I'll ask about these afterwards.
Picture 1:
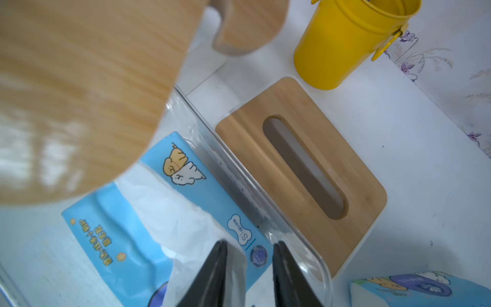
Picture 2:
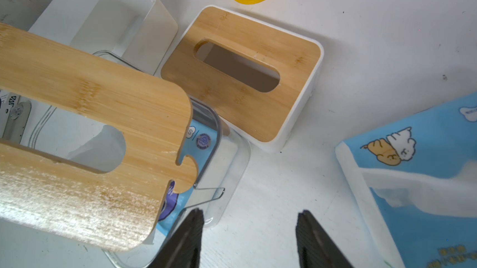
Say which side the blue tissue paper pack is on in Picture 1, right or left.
left
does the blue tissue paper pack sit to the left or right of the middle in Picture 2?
right
